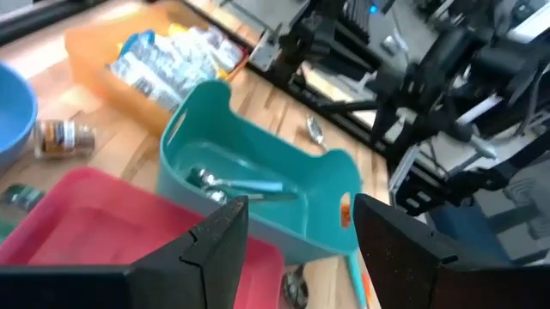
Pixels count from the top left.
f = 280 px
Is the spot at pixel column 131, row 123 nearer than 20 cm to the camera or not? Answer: No.
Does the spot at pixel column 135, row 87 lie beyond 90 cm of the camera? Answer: No.
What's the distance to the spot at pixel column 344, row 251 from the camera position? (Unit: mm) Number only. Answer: 332
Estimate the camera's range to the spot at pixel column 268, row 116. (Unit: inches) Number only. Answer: 23
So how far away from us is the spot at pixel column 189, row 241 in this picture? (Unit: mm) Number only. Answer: 68
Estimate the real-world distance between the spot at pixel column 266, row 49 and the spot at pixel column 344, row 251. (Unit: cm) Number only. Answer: 55
